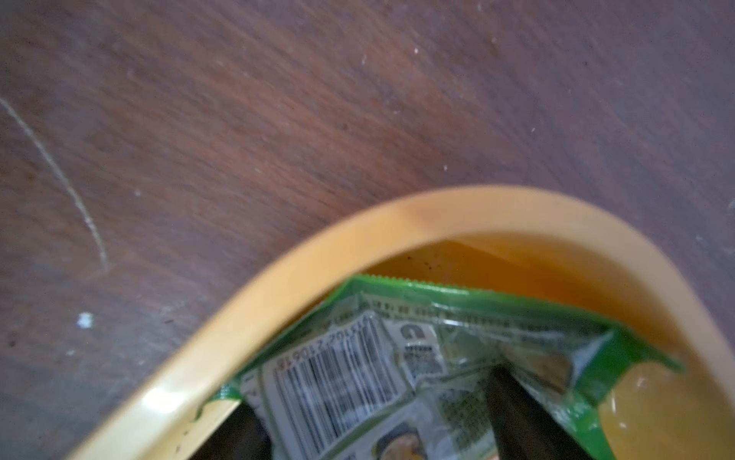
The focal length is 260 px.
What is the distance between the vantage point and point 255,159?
0.087 m

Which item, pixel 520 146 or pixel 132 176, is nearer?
pixel 132 176

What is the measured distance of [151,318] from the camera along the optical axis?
0.279ft

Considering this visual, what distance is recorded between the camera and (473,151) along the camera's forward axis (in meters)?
0.103

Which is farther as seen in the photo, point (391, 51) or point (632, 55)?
point (632, 55)

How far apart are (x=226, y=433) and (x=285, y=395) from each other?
0.049 ft

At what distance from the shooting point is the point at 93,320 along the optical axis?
0.082 metres

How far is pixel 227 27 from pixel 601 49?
14.8 cm

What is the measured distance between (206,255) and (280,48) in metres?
0.069

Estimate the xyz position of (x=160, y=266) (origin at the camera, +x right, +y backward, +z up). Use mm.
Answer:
(-71, -84, -11)

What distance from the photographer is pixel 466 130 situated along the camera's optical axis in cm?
10.2

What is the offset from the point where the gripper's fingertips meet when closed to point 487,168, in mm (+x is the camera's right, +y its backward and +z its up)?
(45, -10, 74)

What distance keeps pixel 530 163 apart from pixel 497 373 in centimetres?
7.8

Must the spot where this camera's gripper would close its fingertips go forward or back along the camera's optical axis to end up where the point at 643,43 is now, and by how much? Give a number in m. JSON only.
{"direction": "forward", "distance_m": 0.020}

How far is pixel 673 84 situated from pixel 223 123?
0.646 feet

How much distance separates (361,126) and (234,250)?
6.0cm

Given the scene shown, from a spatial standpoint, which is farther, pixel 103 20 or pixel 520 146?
pixel 520 146

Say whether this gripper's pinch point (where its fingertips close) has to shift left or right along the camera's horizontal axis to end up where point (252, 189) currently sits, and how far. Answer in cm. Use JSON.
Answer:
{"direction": "left", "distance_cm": 4.3}

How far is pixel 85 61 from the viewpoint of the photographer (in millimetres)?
76

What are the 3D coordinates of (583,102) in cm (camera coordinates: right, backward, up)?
(9.0, -11.2, 5.2)

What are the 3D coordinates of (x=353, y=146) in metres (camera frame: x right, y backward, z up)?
(-0.008, -0.093, 0.029)

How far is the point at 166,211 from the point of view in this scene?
0.083 metres

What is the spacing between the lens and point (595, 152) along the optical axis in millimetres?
115

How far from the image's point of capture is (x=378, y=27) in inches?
3.60

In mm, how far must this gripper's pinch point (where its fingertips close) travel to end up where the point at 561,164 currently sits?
112
